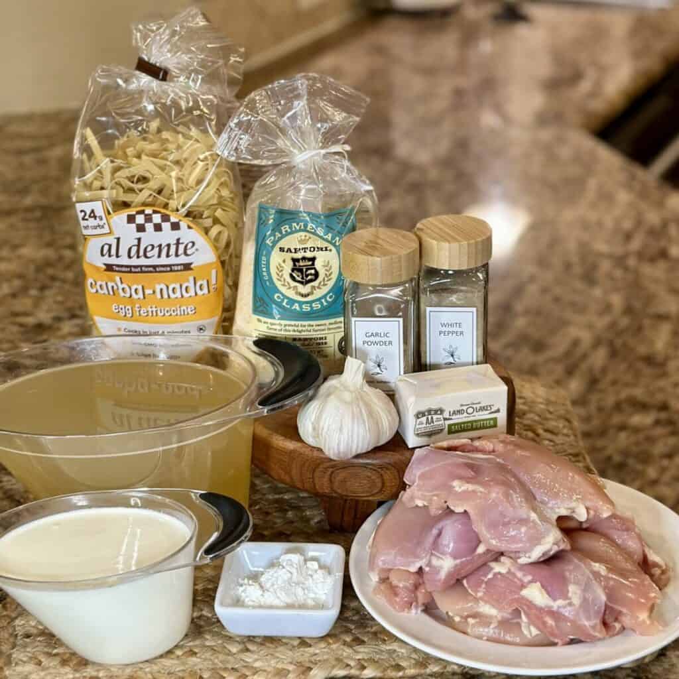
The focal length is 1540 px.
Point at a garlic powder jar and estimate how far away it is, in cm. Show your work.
Position in the image: (380, 303)
Opposite edges: (378, 228), (385, 391)
Apparent size = √((385 − 378)² + (391 − 228)²) = 163 px
Actual size ≈ 10.7 cm
Depth = focal length × actual size ÷ apparent size = 1540 × 10.7 ÷ 163 = 101.1 cm
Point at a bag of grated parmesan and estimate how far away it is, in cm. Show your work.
Position in the image: (298, 209)
Opposite edges: (300, 75), (327, 372)
Apparent size = √((327 − 300)² + (372 − 75)²) = 298 px
Actual size ≈ 20.5 cm
Depth = focal length × actual size ÷ apparent size = 1540 × 20.5 ÷ 298 = 105.9 cm
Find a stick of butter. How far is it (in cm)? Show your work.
Position in the image: (451, 404)
Opposite edges: (399, 411), (506, 397)
Apparent size = √((506 − 399)² + (411 − 397)²) = 108 px
Actual size ≈ 6.9 cm
Depth = focal length × actual size ÷ apparent size = 1540 × 6.9 ÷ 108 = 98.4 cm
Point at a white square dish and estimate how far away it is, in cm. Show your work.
Position in the image: (274, 616)
Opposite edges: (215, 599), (342, 583)
Apparent size = √((342 − 215)² + (599 − 583)²) = 128 px
Actual size ≈ 7.8 cm
Depth = focal length × actual size ÷ apparent size = 1540 × 7.8 ÷ 128 = 93.8 cm
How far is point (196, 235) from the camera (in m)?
1.073
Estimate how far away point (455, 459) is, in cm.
93.0
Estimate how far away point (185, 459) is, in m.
0.965
